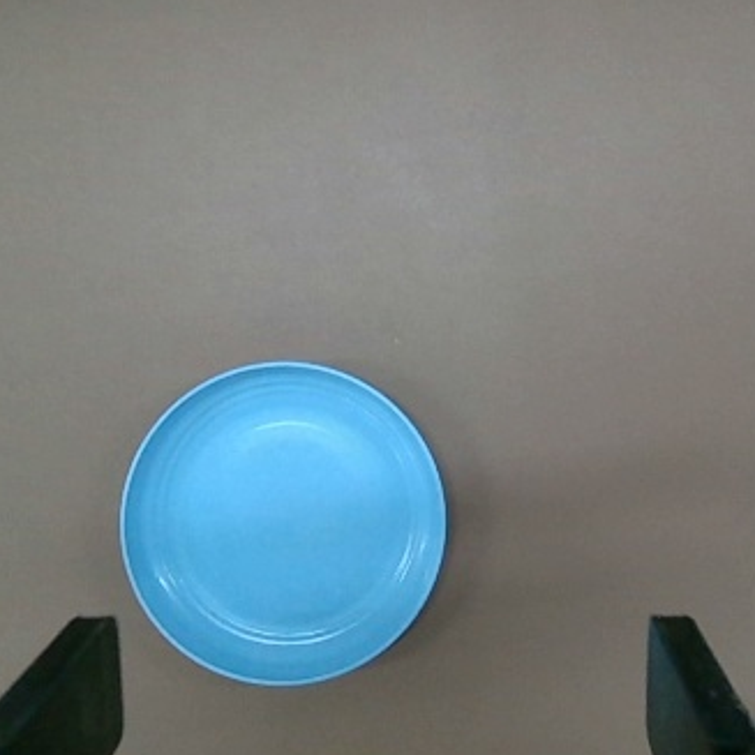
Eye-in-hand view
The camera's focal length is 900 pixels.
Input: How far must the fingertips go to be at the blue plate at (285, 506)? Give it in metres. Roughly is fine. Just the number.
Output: 0.42
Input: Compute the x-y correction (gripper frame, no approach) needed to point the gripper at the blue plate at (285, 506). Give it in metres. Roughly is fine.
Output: 0.09 to the left, 0.10 down
